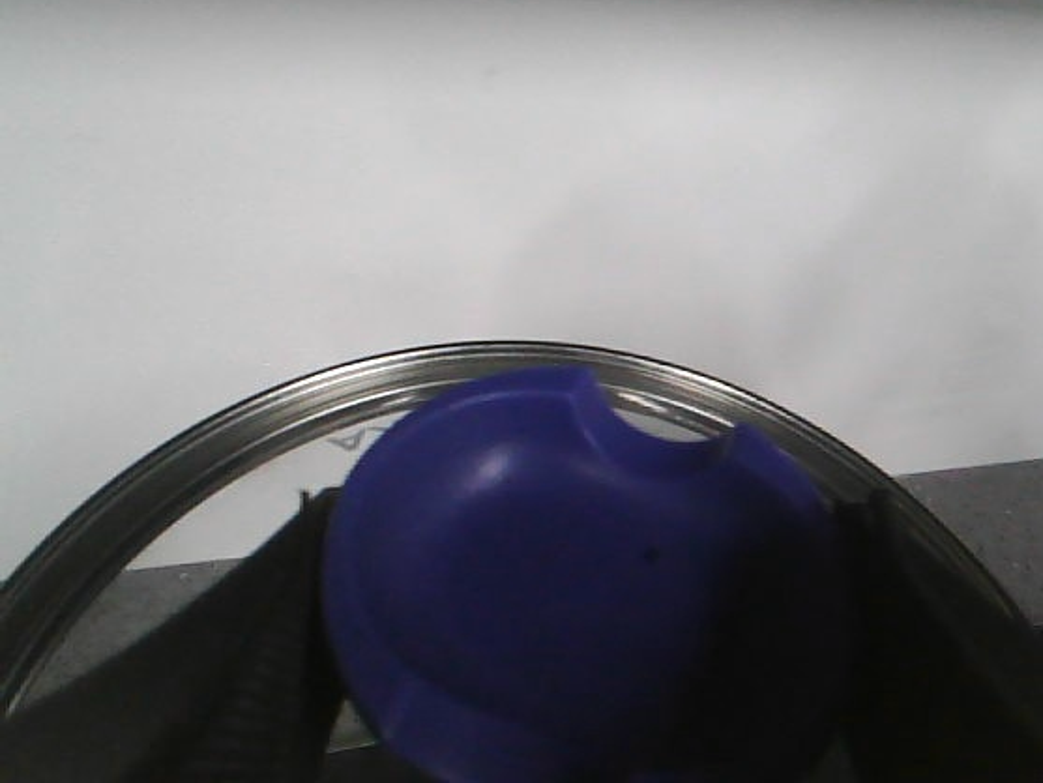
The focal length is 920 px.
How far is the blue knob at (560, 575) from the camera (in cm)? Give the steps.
Physical span ~ 5.3 cm
Edges: (324, 575), (845, 575)
Span in pixels = 845 - 324 = 521 px
Depth = focal length * physical span / span in pixels = 920 * 5.3 / 521 = 9.4 cm
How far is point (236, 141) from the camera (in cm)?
30.2
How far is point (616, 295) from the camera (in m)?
0.384
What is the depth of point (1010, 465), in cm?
53.4
